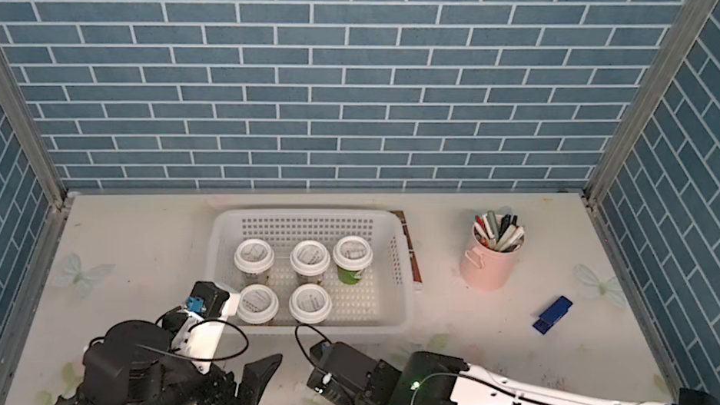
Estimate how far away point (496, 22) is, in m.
0.97
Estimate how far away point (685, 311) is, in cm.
99.4
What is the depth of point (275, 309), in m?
0.95
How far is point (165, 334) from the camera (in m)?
0.53
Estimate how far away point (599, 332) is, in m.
1.03
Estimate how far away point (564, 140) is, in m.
1.17
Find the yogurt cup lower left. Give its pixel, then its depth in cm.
(254, 257), 102.3 cm
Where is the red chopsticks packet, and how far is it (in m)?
(417, 267), 1.094 m
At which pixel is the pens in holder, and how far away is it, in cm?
(505, 234), 102.6 cm
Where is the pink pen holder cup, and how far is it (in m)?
(487, 265), 1.014 m
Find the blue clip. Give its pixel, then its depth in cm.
(561, 305), 103.0 cm
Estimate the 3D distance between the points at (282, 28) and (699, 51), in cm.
70.7
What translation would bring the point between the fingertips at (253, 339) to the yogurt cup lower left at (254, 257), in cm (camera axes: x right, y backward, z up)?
-2.8, -33.0, 9.0
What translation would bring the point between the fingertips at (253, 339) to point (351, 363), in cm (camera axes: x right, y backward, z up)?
11.3, 8.6, -1.2
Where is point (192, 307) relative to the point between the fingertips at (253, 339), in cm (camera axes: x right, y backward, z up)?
-4.9, 12.9, 5.4
